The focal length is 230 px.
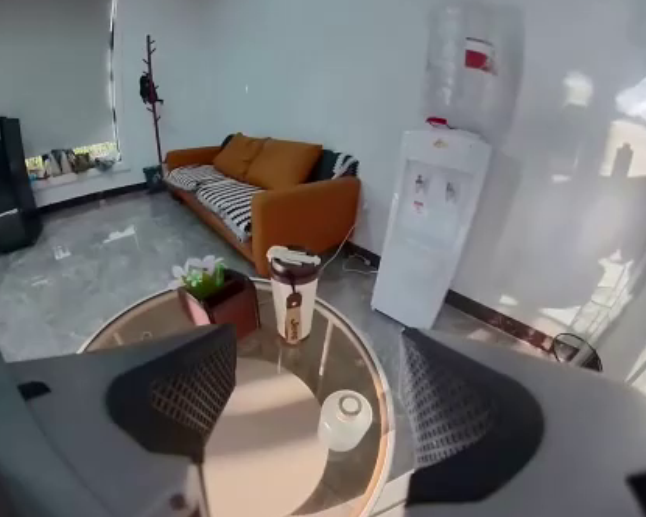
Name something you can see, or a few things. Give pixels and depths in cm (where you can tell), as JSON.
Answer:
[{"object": "boxed green plant", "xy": [218, 288], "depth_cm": 43.1}, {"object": "tall beige lidded tumbler", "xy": [291, 291], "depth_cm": 37.4}, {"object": "small white round container", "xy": [344, 418], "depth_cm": 28.5}, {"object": "round glass tabletop", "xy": [268, 464]}]

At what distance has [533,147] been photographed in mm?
663

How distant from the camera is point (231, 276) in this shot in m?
0.464

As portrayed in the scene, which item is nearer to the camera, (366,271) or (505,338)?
(505,338)

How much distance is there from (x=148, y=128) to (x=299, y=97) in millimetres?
1984

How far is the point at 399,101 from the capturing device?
950 mm

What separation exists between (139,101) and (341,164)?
2.502 metres

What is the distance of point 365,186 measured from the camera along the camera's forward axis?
51.11 inches

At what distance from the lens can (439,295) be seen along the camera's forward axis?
0.905 meters

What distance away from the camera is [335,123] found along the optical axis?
1.251 m

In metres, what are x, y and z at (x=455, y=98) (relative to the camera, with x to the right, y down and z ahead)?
(0.455, -0.521, 0.612)

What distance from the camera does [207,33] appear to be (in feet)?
5.860

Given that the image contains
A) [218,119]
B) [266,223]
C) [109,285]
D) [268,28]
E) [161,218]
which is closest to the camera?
[266,223]

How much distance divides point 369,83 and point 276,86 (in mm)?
833

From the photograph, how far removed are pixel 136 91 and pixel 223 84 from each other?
1058mm

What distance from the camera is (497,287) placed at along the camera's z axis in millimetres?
992

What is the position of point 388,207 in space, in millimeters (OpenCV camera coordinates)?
(365, -275, 1253)

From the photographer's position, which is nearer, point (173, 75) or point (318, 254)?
point (318, 254)
